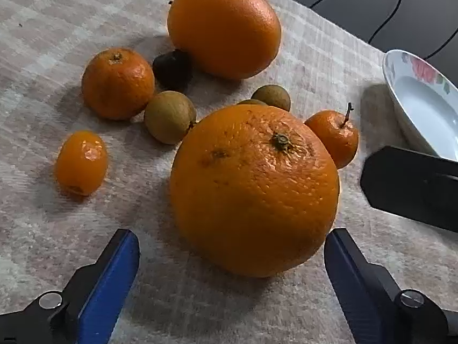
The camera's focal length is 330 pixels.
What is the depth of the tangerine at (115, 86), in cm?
16.5
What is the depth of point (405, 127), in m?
0.243
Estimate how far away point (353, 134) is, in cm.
19.0
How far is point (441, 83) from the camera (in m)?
0.323
